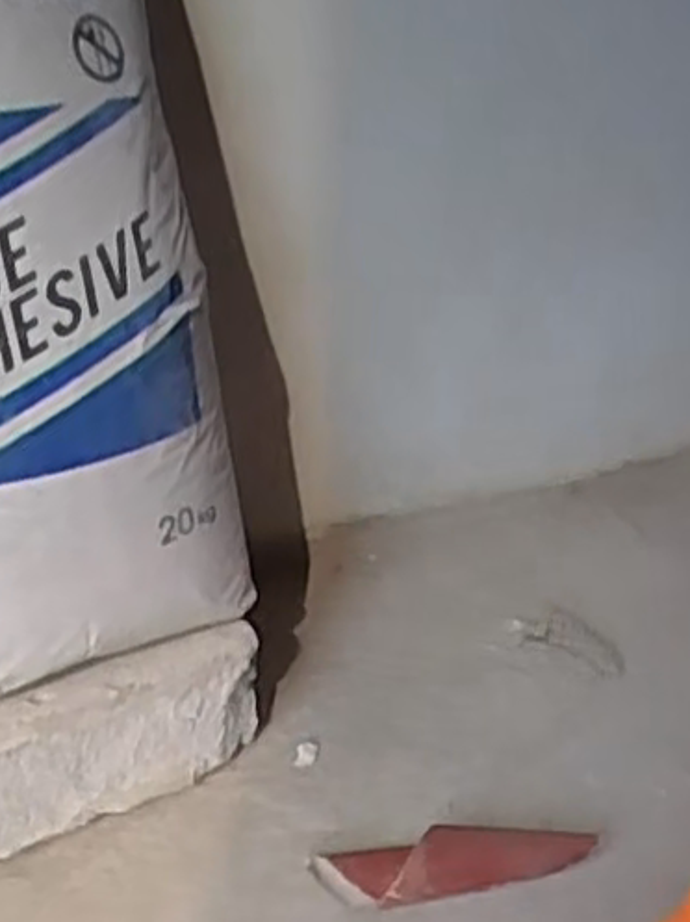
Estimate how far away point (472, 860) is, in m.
0.701
